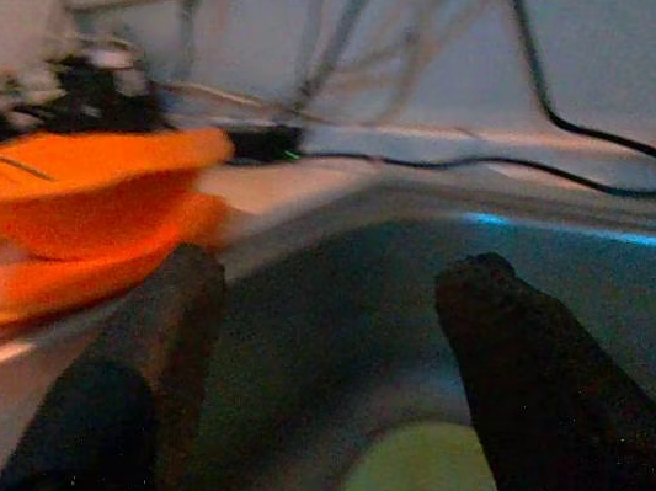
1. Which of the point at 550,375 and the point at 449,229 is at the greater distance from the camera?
point at 449,229
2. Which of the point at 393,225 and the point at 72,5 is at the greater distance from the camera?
point at 72,5
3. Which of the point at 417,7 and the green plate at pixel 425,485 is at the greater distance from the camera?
point at 417,7
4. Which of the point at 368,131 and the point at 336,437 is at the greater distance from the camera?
point at 368,131
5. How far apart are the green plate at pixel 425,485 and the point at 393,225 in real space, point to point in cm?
18.2
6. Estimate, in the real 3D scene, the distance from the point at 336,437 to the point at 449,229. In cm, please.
17.7
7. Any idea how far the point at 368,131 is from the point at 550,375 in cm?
46.4
